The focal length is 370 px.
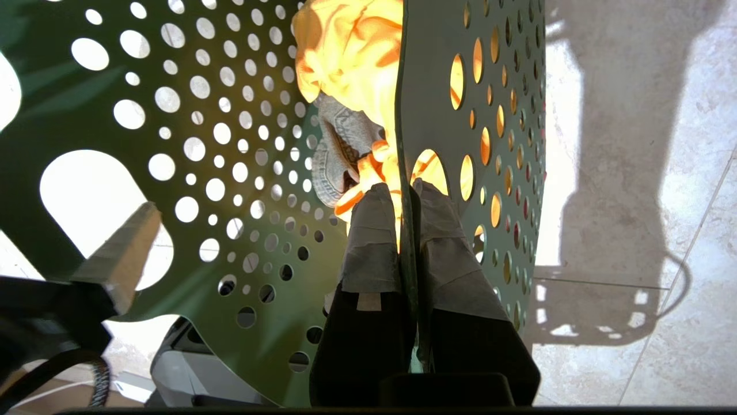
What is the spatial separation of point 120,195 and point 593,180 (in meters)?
0.85

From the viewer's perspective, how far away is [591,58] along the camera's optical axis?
15.69 inches

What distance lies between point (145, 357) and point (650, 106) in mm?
1312

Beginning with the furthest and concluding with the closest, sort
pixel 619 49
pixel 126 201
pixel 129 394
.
pixel 129 394 > pixel 126 201 > pixel 619 49

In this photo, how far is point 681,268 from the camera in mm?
501

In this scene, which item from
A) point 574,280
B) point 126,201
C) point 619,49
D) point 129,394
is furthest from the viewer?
point 129,394

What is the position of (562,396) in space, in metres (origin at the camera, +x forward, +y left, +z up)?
(0.701, -0.368, -0.371)

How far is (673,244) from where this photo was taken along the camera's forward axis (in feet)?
1.59

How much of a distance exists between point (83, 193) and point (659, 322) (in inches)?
43.40

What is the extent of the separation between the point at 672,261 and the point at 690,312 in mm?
105

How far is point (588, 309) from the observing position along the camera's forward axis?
58.0 cm

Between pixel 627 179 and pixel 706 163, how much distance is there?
0.08 meters

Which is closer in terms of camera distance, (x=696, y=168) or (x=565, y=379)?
(x=696, y=168)

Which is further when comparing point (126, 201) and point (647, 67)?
point (126, 201)

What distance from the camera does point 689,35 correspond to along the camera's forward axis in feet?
1.20

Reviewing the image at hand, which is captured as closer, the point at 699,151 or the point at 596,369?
the point at 699,151

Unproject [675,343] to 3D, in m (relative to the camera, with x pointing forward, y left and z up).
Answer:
(0.573, -0.476, -0.221)

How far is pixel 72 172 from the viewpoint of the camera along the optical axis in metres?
0.77

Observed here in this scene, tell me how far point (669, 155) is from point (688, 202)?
7.4cm

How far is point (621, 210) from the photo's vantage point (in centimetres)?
47.8

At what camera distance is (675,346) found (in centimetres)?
57.4

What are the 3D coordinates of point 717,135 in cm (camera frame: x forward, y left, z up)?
(40.4, -37.9, 7.2)

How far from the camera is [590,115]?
428mm
